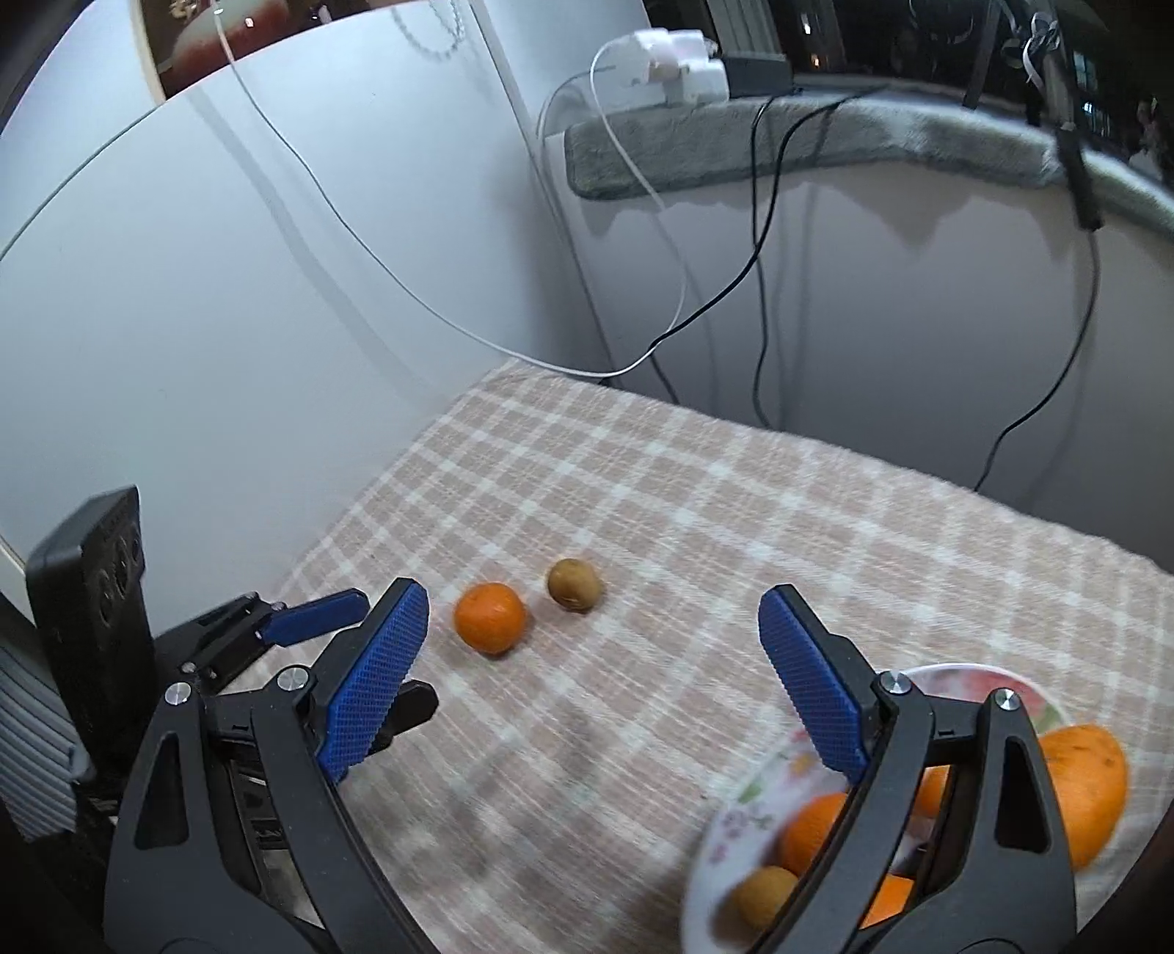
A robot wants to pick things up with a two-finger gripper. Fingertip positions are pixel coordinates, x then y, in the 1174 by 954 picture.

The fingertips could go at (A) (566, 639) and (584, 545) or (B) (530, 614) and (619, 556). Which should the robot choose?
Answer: A

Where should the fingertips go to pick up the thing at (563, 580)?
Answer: [[570, 627], [584, 556]]

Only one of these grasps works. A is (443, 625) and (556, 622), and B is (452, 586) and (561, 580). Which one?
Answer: A

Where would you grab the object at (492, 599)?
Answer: [[461, 663], [533, 585]]

